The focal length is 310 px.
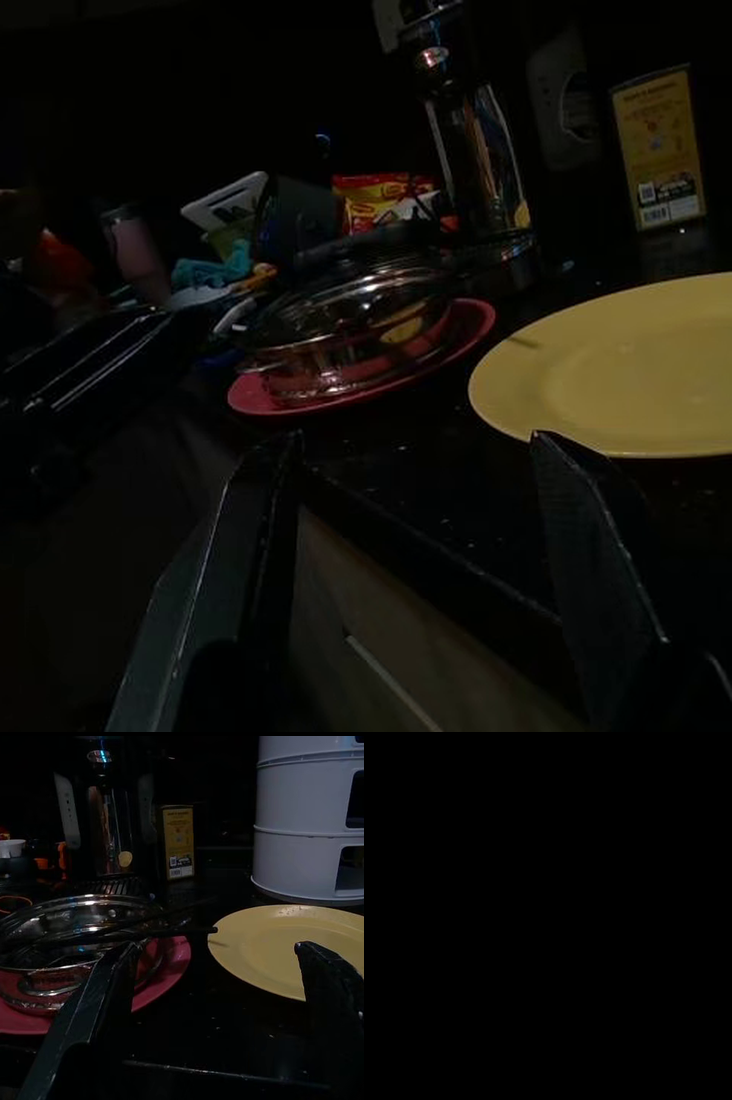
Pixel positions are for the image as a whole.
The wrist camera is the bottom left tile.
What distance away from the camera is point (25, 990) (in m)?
0.225

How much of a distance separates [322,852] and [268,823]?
10.0 centimetres

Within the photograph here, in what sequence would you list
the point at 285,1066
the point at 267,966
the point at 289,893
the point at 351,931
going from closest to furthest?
the point at 285,1066 < the point at 267,966 < the point at 351,931 < the point at 289,893

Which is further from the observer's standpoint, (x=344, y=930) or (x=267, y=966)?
(x=344, y=930)

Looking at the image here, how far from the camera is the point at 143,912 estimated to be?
0.332 m

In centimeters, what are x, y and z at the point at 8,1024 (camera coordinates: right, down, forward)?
(-12.5, 7.7, 22.7)

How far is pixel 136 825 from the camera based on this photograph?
0.503 metres

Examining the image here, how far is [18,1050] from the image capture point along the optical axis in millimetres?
220

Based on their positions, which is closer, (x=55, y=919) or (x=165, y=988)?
(x=165, y=988)

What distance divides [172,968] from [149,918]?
0.052 meters

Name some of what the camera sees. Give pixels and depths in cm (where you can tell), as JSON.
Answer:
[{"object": "glossy pink plate", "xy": [171, 963], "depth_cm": 29.8}, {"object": "clear glass bowl", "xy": [66, 934]}]

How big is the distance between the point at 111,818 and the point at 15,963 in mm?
279

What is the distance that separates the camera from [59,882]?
58.8 cm

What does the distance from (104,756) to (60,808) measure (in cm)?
12.9

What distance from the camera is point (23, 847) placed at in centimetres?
64.3

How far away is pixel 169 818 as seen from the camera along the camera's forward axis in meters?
0.583

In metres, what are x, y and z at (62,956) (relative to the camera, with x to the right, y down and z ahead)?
(-0.114, 0.036, 0.299)

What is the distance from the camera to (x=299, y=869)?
1.512 feet
